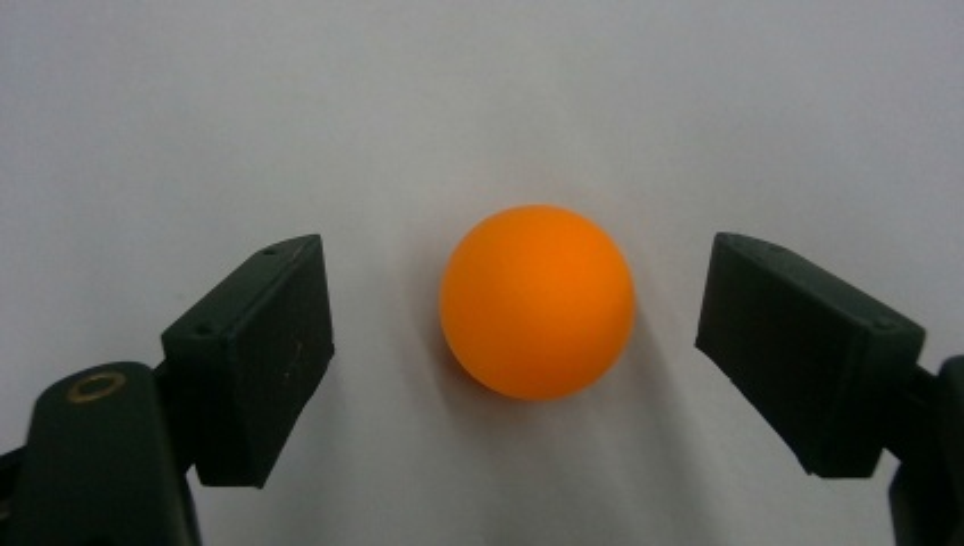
distance from camera to the ball at (537,301)?
I'd say 3.6 inches.
The ball at (537,301) — how wide is it in reality?
Around 1.5 inches across.
